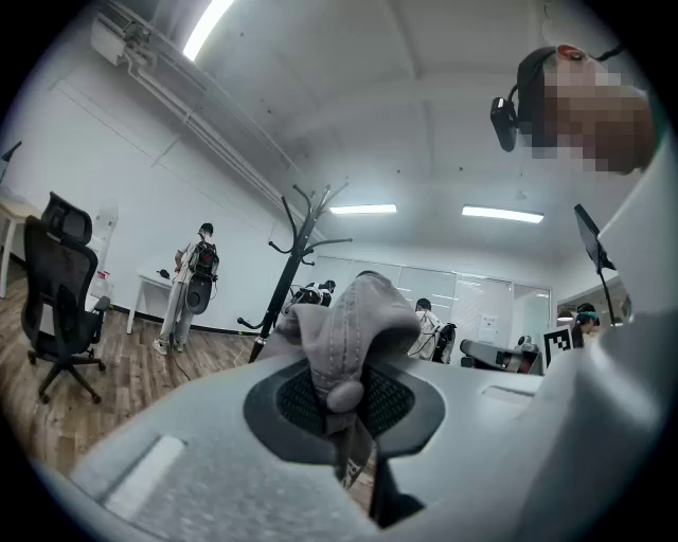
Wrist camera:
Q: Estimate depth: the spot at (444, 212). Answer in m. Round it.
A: Roughly 2.92 metres.
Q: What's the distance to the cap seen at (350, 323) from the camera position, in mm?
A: It's 88 millimetres away.
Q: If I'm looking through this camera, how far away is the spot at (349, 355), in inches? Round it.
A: The camera is 3 inches from the spot at (349, 355).
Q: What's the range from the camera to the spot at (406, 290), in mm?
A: Close to 3055 millimetres.
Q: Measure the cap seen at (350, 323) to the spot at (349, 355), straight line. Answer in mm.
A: Best guess: 18 millimetres.
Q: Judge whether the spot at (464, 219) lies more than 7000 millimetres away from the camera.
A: No
